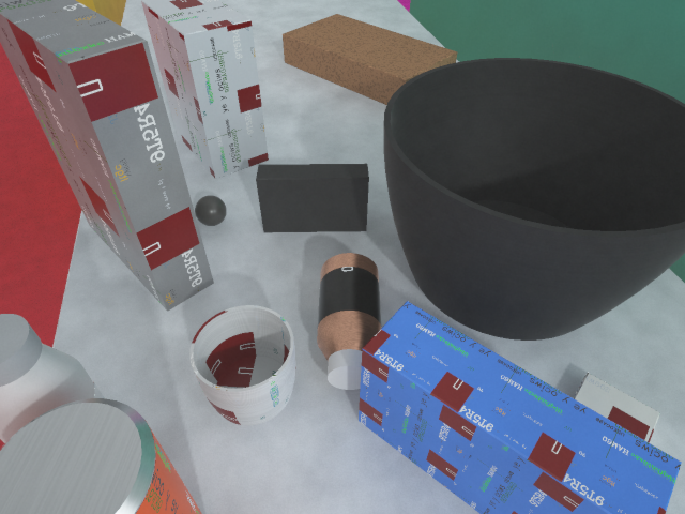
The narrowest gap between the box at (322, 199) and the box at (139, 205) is 7.1 cm.
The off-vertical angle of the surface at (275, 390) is 2 degrees.
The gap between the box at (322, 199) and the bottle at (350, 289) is 7.6 cm.
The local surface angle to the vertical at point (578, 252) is 3 degrees.
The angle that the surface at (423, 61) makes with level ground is 0 degrees.
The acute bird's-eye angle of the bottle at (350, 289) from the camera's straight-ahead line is 0 degrees.
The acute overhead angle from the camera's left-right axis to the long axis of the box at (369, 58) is 42 degrees.
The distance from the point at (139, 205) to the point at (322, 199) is 16.4 cm.
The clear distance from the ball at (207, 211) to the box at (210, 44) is 5.8 cm.
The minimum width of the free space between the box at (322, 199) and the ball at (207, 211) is 3.6 cm.
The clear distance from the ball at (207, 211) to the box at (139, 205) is 3.1 cm.
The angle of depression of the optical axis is 45 degrees.
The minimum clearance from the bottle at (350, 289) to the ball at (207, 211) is 12.7 cm.
